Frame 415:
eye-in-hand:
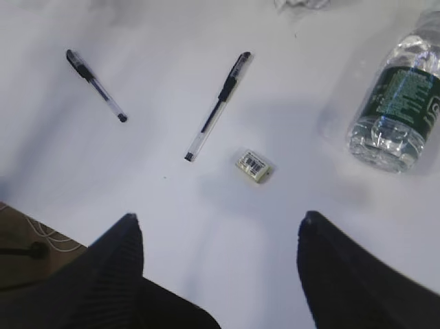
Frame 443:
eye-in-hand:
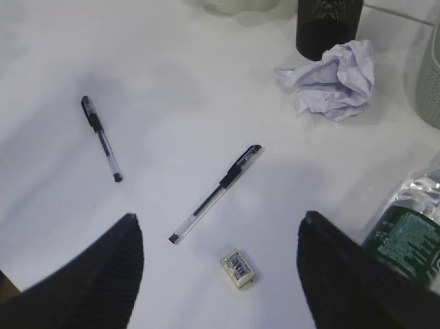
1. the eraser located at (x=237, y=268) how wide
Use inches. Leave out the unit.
1.0
